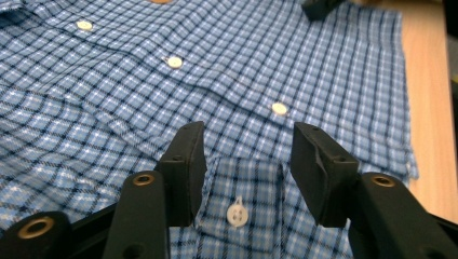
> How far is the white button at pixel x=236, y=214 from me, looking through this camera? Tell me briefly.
In camera coordinates, the white button at pixel x=236, y=214 has a depth of 12 centimetres.
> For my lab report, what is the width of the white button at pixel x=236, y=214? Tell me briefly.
The real-world width of the white button at pixel x=236, y=214 is close to 1 centimetre.
